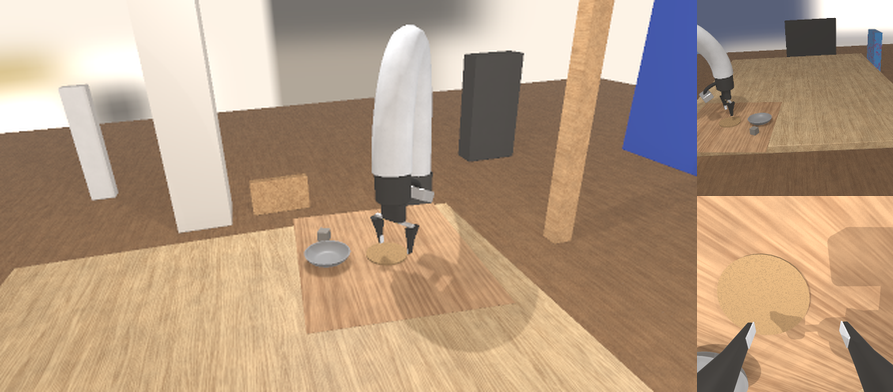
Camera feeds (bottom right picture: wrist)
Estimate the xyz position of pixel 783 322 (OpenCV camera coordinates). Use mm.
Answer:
(-12, 31, 140)

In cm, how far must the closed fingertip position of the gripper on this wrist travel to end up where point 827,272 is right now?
5.6

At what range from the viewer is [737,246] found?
0.107 meters

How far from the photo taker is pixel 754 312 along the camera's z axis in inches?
5.21

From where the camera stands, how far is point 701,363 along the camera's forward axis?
0.164 m

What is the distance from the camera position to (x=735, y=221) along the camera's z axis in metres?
0.099

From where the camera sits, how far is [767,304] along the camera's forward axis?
0.421 feet

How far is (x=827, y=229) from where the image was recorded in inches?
4.09

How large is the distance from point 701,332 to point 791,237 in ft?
0.471

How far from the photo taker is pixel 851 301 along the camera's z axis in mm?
135

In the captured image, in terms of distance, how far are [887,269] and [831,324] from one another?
78 mm

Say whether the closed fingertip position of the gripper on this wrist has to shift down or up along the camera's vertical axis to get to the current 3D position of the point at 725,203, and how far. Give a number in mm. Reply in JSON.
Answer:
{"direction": "up", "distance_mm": 93}

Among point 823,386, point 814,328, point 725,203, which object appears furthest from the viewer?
point 823,386

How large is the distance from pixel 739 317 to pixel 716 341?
5.1cm

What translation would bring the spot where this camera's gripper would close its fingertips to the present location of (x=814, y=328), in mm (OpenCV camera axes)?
(20, 13, 43)

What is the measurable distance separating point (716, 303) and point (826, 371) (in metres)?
0.174

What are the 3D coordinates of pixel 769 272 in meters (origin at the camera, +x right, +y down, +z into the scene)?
(-0.023, -0.019, 0.114)

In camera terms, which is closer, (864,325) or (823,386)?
(864,325)

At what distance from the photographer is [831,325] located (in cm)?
14.9

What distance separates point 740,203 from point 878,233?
0.366 ft

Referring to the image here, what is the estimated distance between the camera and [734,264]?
11.0 cm

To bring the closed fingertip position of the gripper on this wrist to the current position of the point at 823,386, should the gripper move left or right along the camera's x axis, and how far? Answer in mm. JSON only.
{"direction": "right", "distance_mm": 44}

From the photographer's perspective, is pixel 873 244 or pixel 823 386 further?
pixel 823 386

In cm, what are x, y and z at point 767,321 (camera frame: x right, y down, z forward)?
(-3.0, 2.9, 13.8)

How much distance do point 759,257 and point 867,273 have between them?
0.100m

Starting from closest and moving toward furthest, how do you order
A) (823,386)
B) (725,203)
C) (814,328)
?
(725,203) < (814,328) < (823,386)

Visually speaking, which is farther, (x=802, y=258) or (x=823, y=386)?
(x=823, y=386)
